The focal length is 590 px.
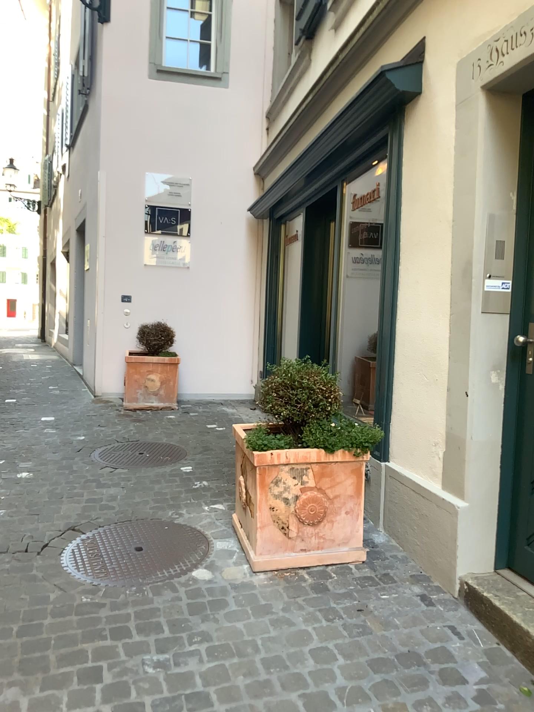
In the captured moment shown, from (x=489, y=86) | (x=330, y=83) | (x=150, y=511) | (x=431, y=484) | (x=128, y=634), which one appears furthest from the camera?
(x=330, y=83)

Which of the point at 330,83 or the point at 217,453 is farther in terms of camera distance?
the point at 217,453

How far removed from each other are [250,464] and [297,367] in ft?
1.76

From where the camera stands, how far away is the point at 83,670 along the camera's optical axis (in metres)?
2.01

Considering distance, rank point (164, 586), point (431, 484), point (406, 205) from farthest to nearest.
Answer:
point (406, 205)
point (431, 484)
point (164, 586)

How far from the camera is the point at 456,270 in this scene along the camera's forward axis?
2.56 m

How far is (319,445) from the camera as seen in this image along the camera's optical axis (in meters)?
2.75

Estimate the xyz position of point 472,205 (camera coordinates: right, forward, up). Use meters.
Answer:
(0.86, 2.48, 0.62)

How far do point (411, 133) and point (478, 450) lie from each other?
1.62m

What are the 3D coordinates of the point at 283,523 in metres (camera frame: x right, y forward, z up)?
(0.07, 2.73, -0.78)

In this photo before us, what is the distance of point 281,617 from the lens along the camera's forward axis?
235 cm

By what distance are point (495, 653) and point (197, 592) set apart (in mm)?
1194

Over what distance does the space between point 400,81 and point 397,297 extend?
1.07 m

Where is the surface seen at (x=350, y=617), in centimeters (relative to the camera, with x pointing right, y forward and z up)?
(33, 236, -105)

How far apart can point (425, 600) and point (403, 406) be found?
0.96 metres

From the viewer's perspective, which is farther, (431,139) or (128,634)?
(431,139)

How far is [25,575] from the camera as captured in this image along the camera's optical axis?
2.63 m

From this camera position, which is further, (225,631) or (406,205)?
(406,205)

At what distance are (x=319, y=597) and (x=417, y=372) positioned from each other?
1.18 meters

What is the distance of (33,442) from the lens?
467cm

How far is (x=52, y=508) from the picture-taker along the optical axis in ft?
11.1

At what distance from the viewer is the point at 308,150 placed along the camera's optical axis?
4.27m

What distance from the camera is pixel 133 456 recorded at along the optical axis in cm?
443
